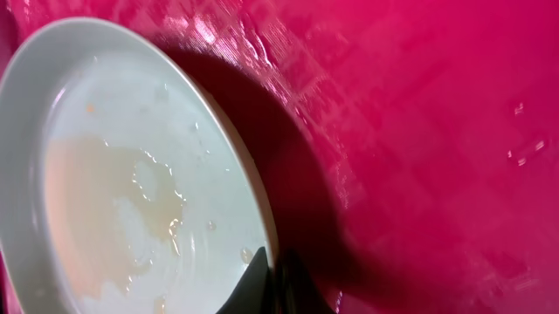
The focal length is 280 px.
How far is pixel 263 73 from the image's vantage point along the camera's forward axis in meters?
0.097

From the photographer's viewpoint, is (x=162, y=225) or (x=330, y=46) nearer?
(x=330, y=46)

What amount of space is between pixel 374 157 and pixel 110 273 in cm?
14.0

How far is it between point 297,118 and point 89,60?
99mm

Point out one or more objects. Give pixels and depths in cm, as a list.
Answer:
- tray [419,131]: 7.7 cm

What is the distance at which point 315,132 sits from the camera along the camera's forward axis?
0.296 ft

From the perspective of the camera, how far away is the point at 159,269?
4.86 inches

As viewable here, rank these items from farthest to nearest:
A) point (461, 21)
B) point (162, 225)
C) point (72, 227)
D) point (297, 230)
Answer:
1. point (72, 227)
2. point (162, 225)
3. point (297, 230)
4. point (461, 21)

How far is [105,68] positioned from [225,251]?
93 mm

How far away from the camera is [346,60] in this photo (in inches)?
3.28

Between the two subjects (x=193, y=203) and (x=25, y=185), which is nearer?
(x=193, y=203)

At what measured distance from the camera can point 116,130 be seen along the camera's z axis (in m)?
0.124

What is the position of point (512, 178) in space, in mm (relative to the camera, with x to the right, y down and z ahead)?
(58, 6, 69)

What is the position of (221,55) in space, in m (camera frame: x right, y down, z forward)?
(-0.020, -0.037, 0.103)

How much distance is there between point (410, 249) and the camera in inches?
3.22

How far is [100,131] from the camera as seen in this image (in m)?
0.129

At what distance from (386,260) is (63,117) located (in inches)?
6.34

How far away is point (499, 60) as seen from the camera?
0.067 m
